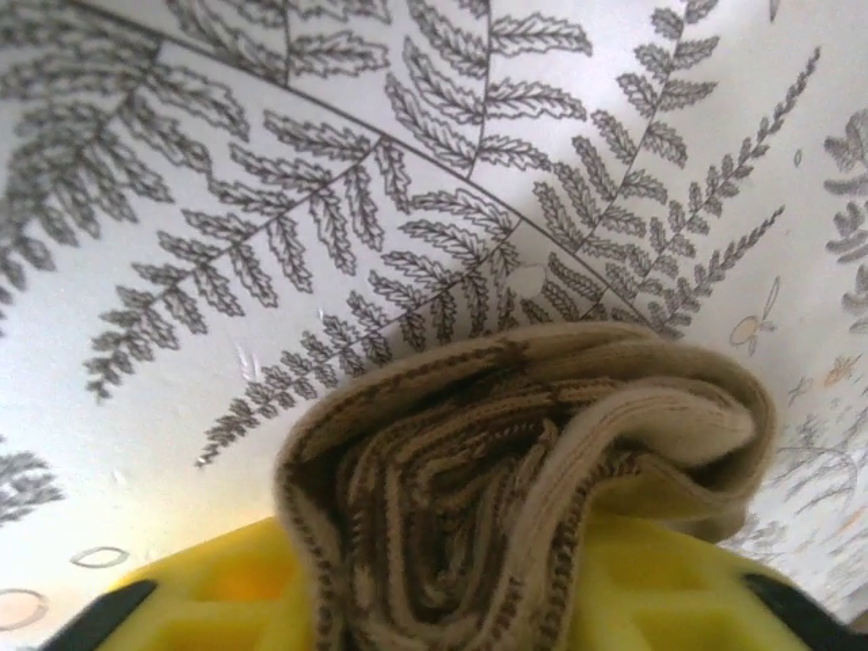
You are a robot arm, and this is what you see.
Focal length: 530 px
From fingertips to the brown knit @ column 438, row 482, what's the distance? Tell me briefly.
Right now, the brown knit @ column 438, row 482 is 2 cm from the gripper tips.
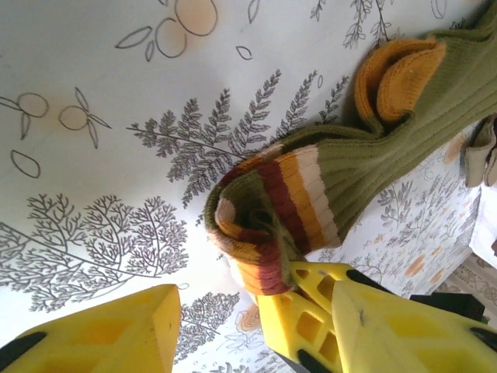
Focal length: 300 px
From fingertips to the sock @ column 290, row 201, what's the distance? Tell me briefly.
Right now, the sock @ column 290, row 201 is 6 cm from the gripper tips.
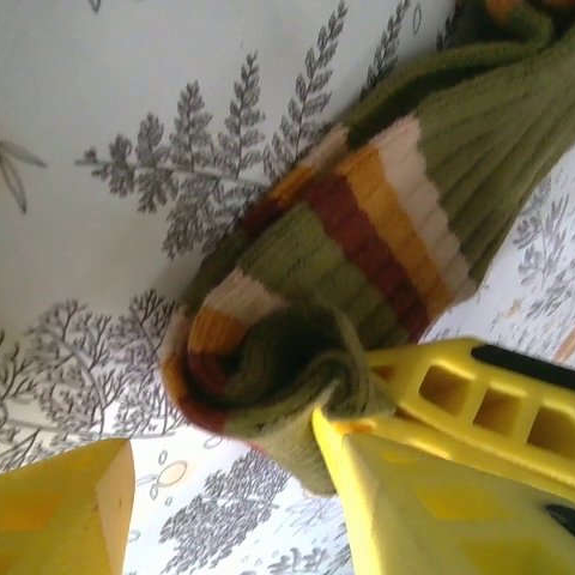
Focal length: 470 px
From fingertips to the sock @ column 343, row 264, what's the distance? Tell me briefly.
Right now, the sock @ column 343, row 264 is 5 cm from the gripper tips.
